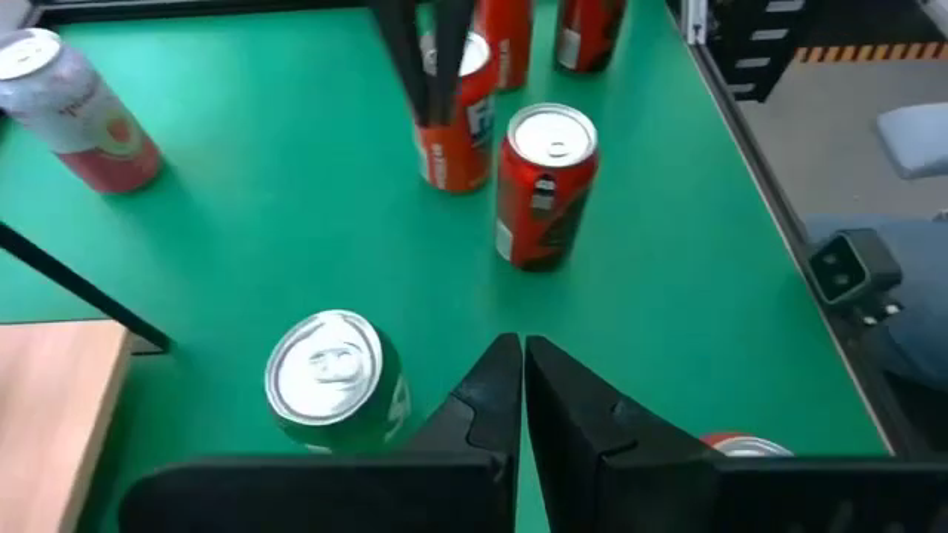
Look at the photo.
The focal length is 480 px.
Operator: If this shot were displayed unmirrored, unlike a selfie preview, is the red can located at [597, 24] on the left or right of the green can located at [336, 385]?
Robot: Right
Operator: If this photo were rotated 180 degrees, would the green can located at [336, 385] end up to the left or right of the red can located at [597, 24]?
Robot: Right
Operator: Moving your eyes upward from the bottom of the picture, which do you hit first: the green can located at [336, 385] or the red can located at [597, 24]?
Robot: The green can
